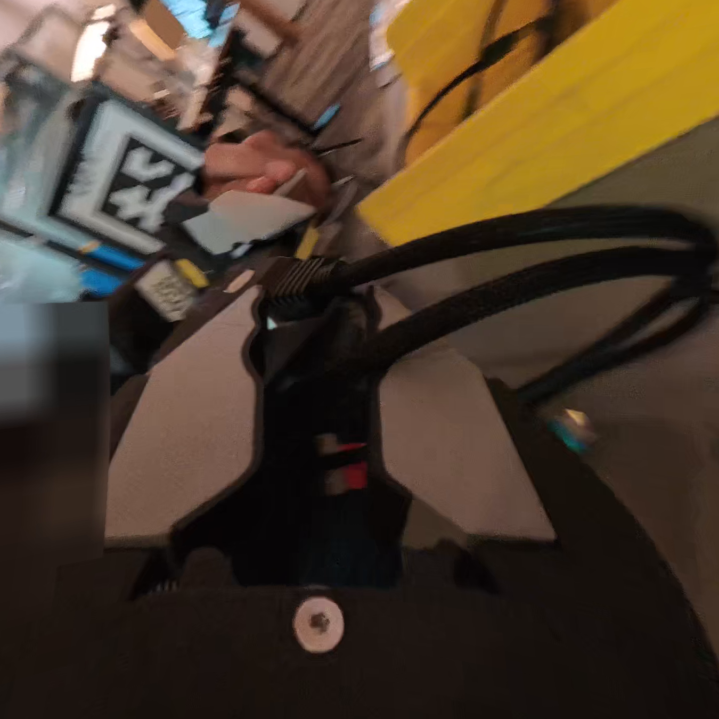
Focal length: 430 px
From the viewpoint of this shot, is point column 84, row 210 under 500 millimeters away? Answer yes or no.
No.

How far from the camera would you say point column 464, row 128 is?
Estimated at 24.0 centimeters.

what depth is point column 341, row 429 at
It's 39.0 centimeters away.

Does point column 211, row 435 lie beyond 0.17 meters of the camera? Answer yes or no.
No.

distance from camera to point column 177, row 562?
Close to 6.4 centimeters.

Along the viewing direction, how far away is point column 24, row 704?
Approximately 4.3 centimeters.

